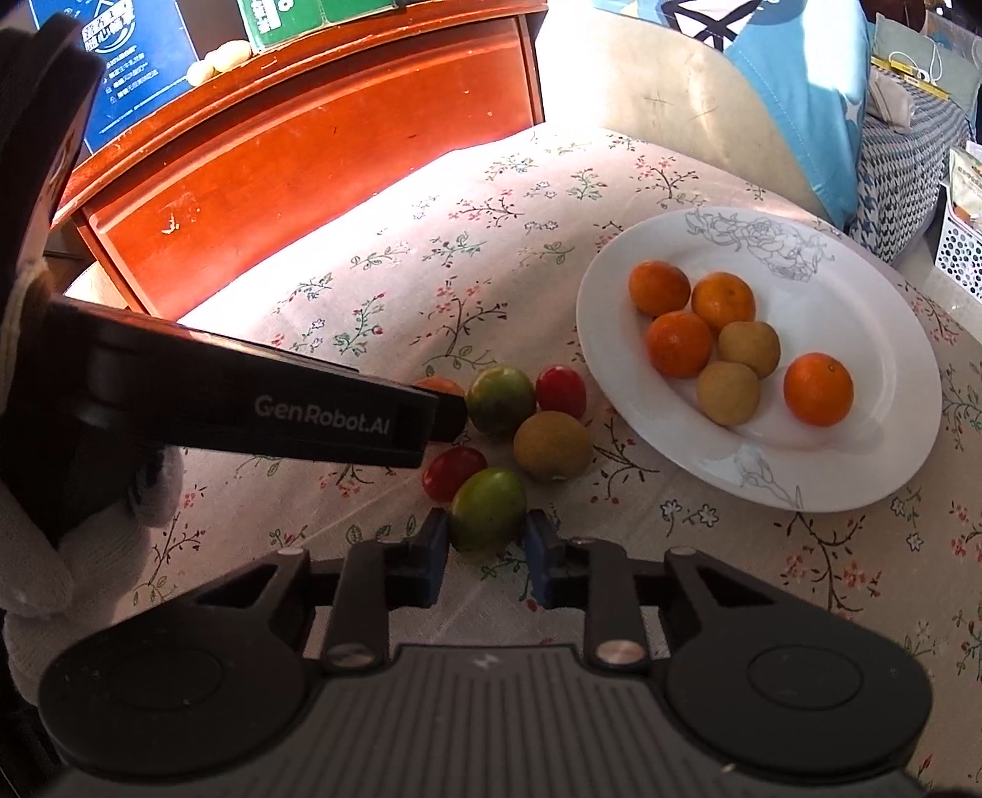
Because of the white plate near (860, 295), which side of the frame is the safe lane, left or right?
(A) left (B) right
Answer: (A)
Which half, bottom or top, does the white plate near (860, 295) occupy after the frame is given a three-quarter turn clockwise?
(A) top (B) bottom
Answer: (A)
